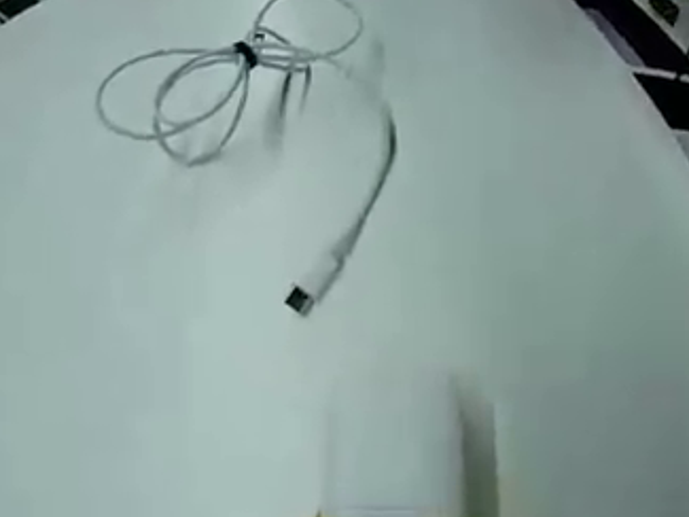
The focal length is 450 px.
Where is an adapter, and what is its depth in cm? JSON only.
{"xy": [397, 458], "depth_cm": 9.9}
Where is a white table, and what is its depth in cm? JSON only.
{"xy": [54, 490], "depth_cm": 13.4}
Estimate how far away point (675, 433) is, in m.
0.13
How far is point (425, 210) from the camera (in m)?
0.18
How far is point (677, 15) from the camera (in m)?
0.40
